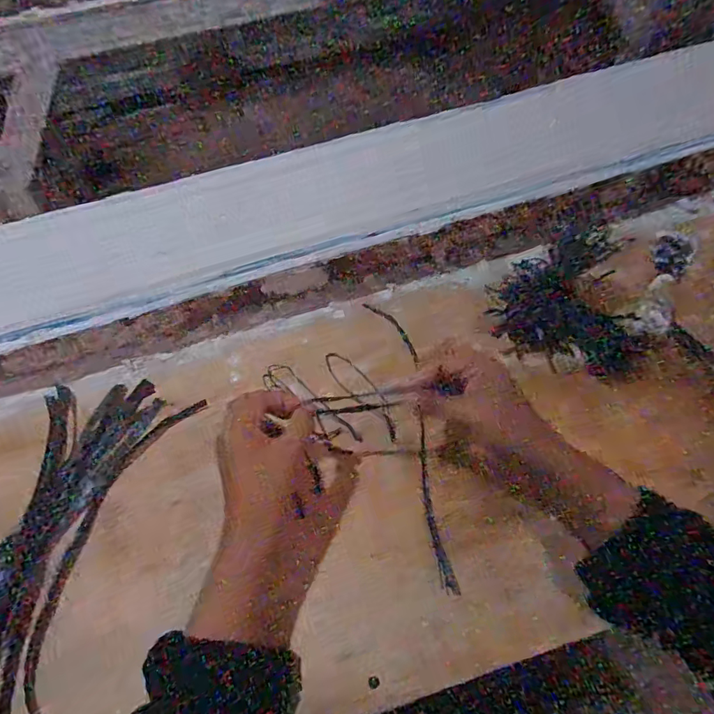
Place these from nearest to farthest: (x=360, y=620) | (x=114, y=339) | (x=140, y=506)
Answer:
(x=360, y=620), (x=140, y=506), (x=114, y=339)

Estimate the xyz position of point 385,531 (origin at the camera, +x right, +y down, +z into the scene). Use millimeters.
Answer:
(24, 150, 408)

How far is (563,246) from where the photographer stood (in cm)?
49.6

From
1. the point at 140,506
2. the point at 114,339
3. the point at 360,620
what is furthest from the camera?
the point at 114,339

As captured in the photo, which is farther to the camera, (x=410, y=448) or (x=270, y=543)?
(x=410, y=448)

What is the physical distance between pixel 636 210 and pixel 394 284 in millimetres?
232

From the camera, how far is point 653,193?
1.409 ft

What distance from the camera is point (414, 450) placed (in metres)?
0.441

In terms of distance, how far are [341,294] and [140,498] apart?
0.287 m

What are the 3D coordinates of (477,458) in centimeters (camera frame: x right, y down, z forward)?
(10.6, 9.1, 43.4)

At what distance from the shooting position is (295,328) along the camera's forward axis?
525 millimetres

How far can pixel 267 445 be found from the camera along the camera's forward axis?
445 mm

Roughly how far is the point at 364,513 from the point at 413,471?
0.057 meters

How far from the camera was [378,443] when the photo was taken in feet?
1.465

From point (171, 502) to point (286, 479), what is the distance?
0.103 metres

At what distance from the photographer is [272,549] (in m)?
0.393

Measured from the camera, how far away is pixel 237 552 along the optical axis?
1.266 feet

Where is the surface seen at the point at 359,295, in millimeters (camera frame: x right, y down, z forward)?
(2, -67, 541)

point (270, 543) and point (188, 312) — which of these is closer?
point (270, 543)

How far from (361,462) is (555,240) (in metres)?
0.293

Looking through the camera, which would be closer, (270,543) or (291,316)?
(270,543)

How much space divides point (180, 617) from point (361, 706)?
14.5 centimetres

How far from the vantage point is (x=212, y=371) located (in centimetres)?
49.1
